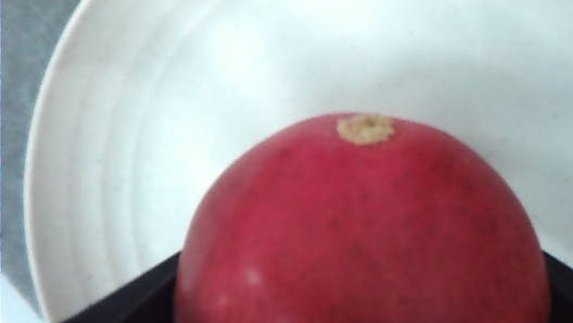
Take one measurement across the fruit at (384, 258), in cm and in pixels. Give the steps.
Actual size ~ 6.7 cm
Endpoints: (180, 258), (542, 258)
Size in the image = 542 - 180 = 362 px
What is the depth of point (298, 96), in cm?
15.0
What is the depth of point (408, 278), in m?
0.07
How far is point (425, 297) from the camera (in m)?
0.07
